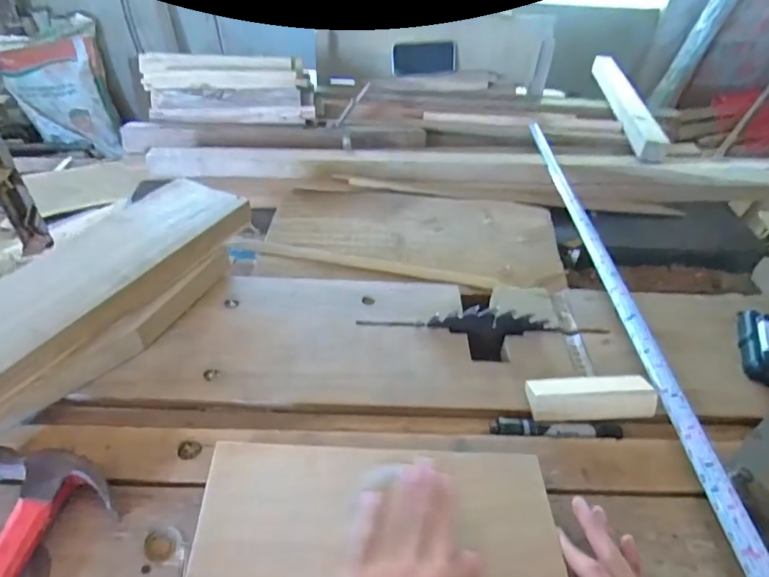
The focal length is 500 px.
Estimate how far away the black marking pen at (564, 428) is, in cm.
51.6
